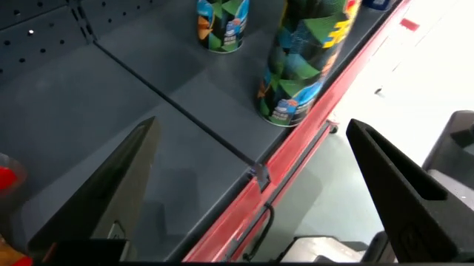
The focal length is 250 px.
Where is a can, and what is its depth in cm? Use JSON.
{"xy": [223, 14], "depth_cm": 30.4}
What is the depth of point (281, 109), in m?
0.267
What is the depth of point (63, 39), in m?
0.311
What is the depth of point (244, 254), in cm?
97.8
